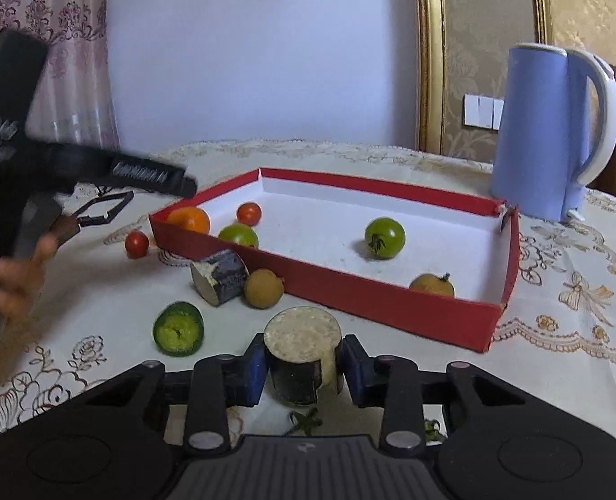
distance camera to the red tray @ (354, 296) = 21.0 cm
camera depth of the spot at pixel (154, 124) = 121.4 cm
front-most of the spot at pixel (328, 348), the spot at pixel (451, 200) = The spot at pixel (328, 348)
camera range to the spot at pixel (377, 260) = 28.3 cm
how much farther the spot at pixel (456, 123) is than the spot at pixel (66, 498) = 82.7 cm
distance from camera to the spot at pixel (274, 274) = 23.1 cm
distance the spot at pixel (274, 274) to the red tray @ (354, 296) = 5.8 cm
